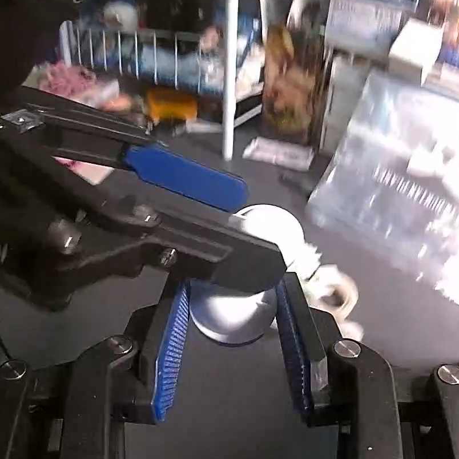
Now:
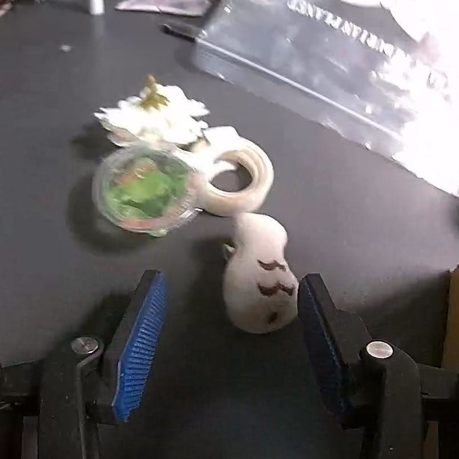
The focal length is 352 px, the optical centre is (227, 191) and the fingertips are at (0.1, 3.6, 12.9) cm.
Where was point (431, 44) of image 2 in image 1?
out of view
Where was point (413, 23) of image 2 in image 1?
[458, 185]
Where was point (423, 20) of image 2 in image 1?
out of view
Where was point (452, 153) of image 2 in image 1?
out of view
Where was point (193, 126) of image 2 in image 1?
[311, 263]
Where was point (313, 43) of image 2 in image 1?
[388, 203]
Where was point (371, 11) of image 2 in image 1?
[428, 180]
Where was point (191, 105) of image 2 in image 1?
[309, 247]
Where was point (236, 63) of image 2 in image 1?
[335, 217]
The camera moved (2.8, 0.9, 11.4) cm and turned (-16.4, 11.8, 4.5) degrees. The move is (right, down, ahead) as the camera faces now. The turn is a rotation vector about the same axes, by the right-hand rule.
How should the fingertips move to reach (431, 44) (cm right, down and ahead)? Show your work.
Same point in image 1: out of view, so can't triangulate
Estimated depth ≈ 20.1 cm
Right of the camera ≈ 14.3 cm
Down from the camera ≈ -10.3 cm
Offset = (right, down, depth) - fingertips = (14.3, -10.3, 20.1) - (0.1, 3.6, 12.9) = (14.2, -13.9, 7.2) cm
Between the fingers? no
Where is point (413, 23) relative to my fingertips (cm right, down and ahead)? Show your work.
Same point in image 1: (458, 185)
Lens distortion: too large to triangulate
Estimated depth ≈ 20.1 cm
Right of the camera ≈ 13.0 cm
Down from the camera ≈ -11.8 cm
Offset = (right, down, depth) - fingertips = (13.0, -11.8, 20.1) - (0.1, 3.6, 12.9) = (12.9, -15.4, 7.2) cm
Between the fingers? no
